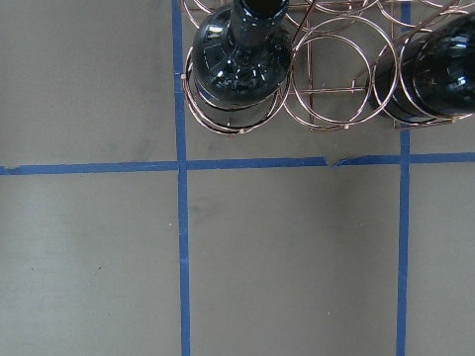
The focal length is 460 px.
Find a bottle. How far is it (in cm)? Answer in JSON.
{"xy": [242, 50], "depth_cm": 28.7}
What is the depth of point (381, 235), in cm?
49.4
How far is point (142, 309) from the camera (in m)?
0.505
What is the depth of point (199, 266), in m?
0.499
